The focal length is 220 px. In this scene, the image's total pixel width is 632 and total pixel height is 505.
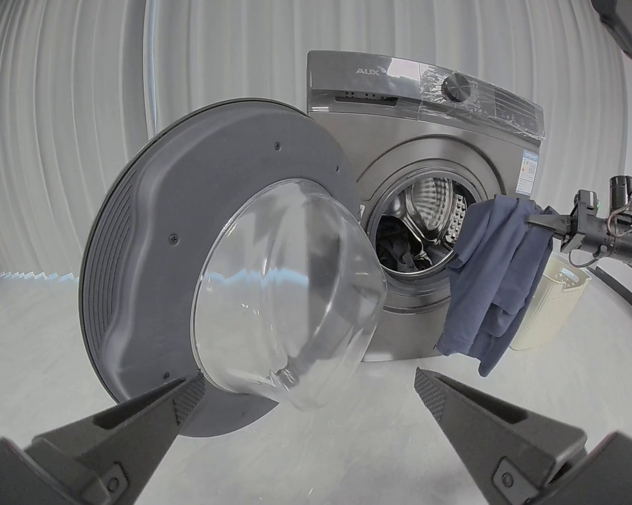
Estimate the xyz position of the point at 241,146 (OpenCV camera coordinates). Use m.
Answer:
(-0.059, -0.086, 0.165)

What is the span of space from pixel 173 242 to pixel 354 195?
0.307 m

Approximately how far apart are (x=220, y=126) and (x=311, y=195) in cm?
11.8

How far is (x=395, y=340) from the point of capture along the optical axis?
0.640m

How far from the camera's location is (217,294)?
0.174 m

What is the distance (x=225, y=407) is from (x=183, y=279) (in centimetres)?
18.4

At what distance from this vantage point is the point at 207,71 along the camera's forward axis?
69.1cm

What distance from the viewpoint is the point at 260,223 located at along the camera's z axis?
195mm

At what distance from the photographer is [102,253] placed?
10.9 centimetres

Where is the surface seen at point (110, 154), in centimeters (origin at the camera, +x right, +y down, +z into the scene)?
(-93.8, -47.0, 73.6)

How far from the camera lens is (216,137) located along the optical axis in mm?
144

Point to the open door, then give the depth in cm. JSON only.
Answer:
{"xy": [219, 261], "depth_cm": 17.3}

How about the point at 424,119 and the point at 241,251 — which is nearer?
the point at 241,251

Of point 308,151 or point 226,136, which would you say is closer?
point 226,136

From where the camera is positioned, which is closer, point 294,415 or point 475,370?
point 294,415

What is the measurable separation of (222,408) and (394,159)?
1.685 feet

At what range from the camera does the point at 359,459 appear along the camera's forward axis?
41.8 cm

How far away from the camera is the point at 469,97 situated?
1.157ft
